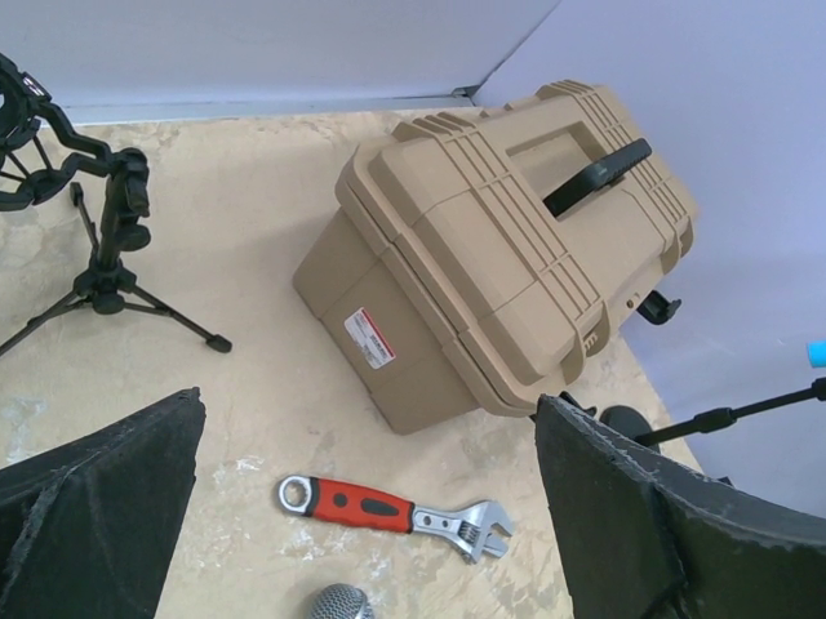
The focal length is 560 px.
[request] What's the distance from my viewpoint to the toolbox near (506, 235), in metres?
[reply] Maybe 0.434 m.
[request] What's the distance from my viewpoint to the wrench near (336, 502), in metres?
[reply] Maybe 0.491 m.
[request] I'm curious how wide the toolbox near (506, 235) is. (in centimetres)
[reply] About 24.1 cm, judging by the image.
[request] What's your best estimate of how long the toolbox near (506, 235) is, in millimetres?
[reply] Around 354 mm, longest side.
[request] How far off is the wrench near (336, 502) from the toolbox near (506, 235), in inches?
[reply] roughly 10.8 in
